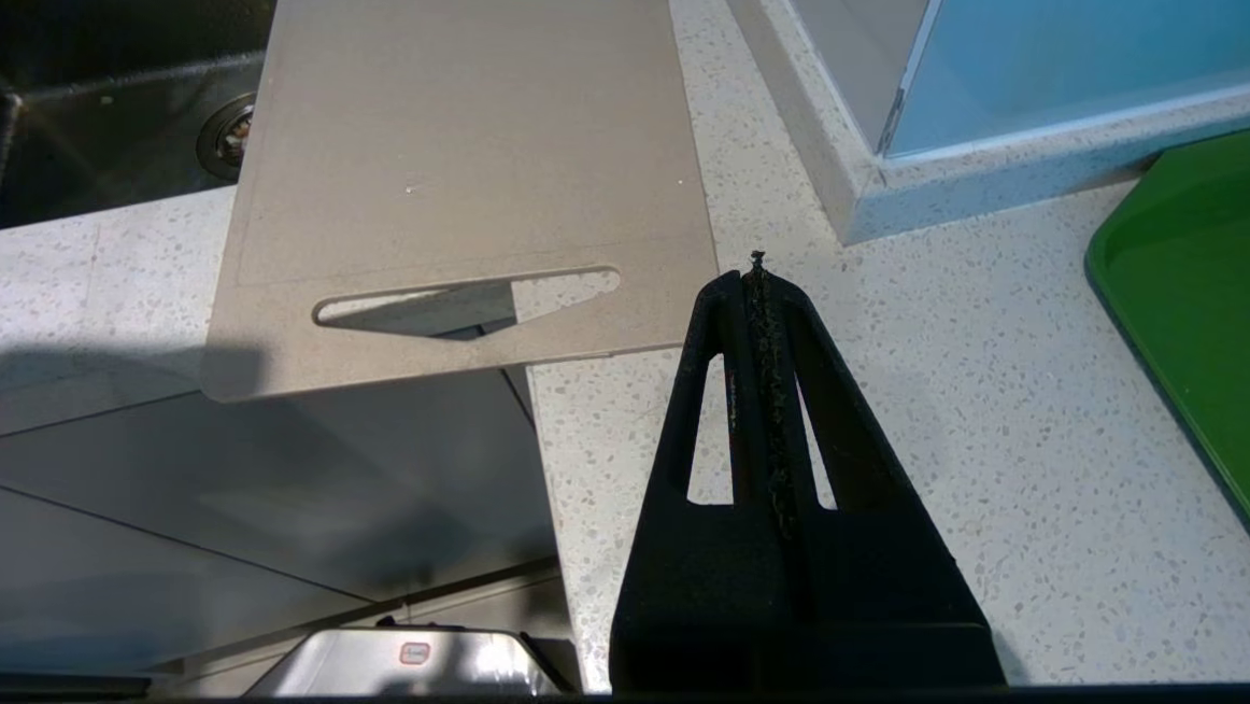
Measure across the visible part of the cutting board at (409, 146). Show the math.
Real span ≈ 25.6 cm
Endpoints: (244, 167), (688, 113)
Apparent span = √((688 − 244)² + (167 − 113)²) = 447 px
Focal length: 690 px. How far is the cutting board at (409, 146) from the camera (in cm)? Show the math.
Distance from the camera = focal length × real span / apparent span = 690 × 25.6 / 447 = 39.5 cm
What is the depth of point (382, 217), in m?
0.375
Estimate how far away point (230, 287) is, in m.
0.355
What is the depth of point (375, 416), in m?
0.414
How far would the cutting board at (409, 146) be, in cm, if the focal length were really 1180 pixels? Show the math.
Distance from the camera = focal length × real span / apparent span = 1180 × 25.6 / 447 = 67.6 cm
